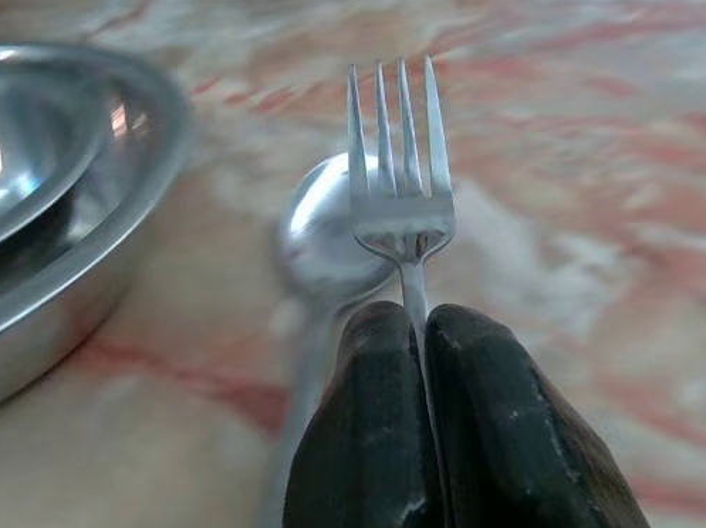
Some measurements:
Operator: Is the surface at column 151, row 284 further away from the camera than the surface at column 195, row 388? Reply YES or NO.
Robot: YES.
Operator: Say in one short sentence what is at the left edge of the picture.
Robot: It is a shiny metal bowl or dish with a smaller one inside it.
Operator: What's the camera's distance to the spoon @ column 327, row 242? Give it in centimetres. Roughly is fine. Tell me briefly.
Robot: About 17cm.
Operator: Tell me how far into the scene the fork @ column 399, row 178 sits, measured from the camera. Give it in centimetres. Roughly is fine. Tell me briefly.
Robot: It's about 15cm away.
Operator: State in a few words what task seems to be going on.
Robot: Gripping a fork
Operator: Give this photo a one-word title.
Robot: Cutlery
